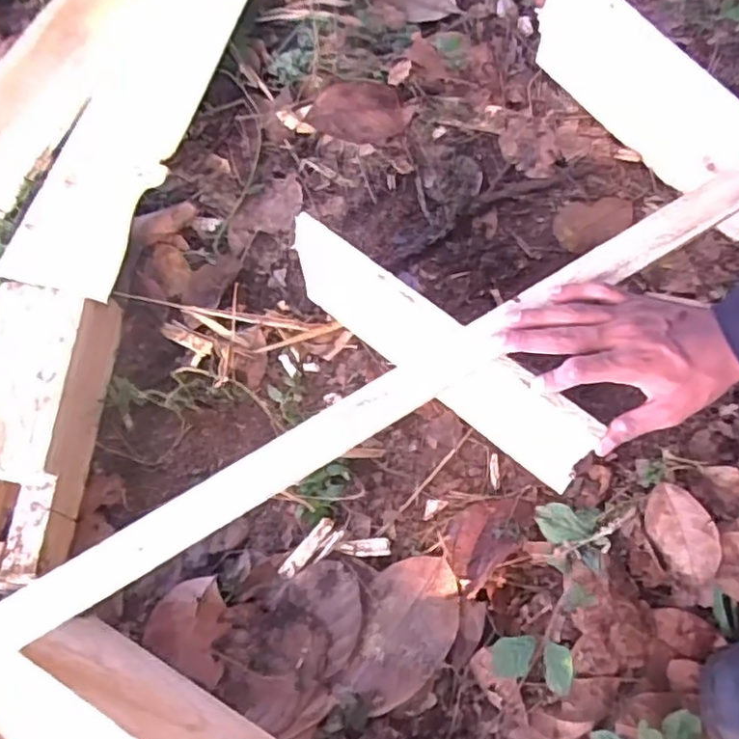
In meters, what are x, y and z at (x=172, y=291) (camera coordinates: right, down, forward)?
(-0.201, -0.080, 0.665)

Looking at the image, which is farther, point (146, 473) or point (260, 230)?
point (260, 230)

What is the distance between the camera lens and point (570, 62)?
665 millimetres

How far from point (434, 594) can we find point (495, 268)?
31.9cm

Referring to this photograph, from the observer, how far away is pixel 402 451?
59.1cm

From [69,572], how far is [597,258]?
0.445m

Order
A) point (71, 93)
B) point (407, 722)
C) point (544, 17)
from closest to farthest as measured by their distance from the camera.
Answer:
point (407, 722) → point (544, 17) → point (71, 93)

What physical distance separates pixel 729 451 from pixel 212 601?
466 mm

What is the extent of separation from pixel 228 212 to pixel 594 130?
0.405 metres

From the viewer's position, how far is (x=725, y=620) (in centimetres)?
49.6

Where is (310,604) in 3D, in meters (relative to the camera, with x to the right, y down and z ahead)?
(-0.049, 0.195, 0.534)

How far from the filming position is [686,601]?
51.0cm

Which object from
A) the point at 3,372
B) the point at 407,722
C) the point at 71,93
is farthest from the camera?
the point at 71,93

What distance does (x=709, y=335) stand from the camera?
0.432m

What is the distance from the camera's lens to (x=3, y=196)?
0.712m

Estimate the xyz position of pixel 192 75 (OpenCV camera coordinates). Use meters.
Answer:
(-0.192, -0.321, 0.707)

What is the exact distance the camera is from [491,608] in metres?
0.525

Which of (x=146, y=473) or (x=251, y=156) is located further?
(x=251, y=156)

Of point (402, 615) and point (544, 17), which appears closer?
point (402, 615)

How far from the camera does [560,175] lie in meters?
0.664

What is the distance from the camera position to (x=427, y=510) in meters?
0.566

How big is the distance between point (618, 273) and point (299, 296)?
0.313 metres

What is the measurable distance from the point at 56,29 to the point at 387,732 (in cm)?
82.3
